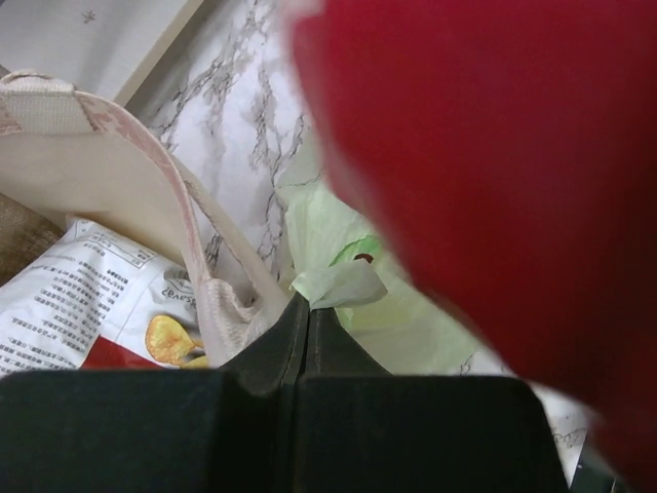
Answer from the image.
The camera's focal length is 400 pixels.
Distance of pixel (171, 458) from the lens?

Approx. 1.2 inches.

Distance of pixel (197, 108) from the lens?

Approx. 17.9 inches.

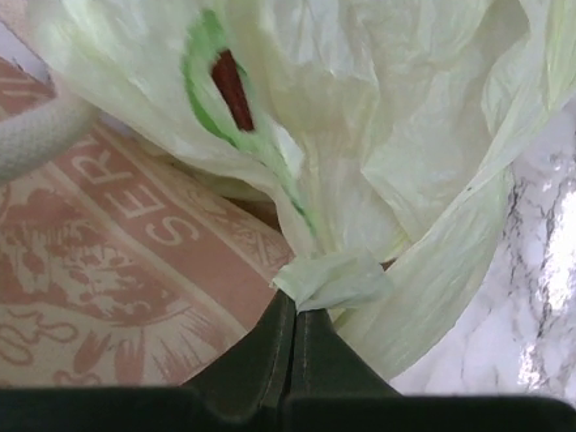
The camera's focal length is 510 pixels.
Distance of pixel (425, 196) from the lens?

Approx. 6.9 inches.

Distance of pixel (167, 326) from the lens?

Approx. 6.5 inches.

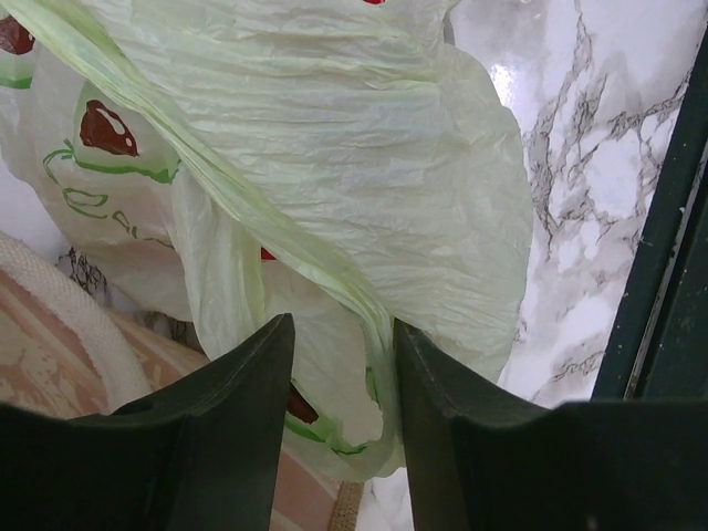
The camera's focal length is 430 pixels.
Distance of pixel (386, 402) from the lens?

Approx. 5.4 inches.

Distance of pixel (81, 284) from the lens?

Approx. 11.9 inches.

